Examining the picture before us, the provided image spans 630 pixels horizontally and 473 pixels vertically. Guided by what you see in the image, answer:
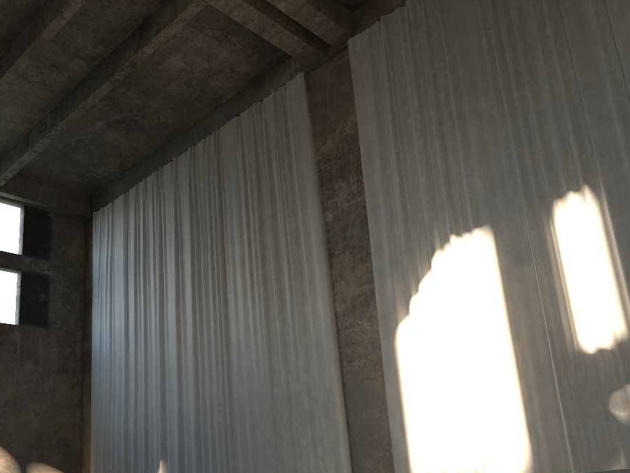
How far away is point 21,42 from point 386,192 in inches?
274

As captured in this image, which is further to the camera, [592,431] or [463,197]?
[463,197]

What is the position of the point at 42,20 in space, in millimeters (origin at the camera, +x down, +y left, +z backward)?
(-3556, 4540, -11213)

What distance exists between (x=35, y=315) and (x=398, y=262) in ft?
33.0

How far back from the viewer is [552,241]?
26.6 feet

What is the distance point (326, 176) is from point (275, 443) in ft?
15.6

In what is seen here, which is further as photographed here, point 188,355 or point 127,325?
point 127,325

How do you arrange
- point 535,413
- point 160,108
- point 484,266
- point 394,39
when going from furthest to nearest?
point 160,108 > point 394,39 > point 484,266 > point 535,413

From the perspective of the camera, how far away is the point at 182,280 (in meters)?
13.5

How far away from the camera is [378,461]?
9.23 metres

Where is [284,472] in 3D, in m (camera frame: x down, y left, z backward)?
(3.93, 0.52, -10.26)

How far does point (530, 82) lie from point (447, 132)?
1360mm

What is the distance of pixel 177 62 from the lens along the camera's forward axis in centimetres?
1289

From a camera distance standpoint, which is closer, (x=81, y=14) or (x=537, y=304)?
(x=537, y=304)

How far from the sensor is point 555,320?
7.83 metres

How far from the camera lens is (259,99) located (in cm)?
1335

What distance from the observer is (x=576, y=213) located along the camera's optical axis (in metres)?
7.95

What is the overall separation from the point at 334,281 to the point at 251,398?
263cm

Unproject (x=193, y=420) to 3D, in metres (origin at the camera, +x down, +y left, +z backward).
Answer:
(3.58, 2.38, -12.12)

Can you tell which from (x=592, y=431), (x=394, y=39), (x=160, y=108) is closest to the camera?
(x=592, y=431)

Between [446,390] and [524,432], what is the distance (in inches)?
47.8

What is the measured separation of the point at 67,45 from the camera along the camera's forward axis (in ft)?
40.2

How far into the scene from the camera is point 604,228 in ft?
25.4
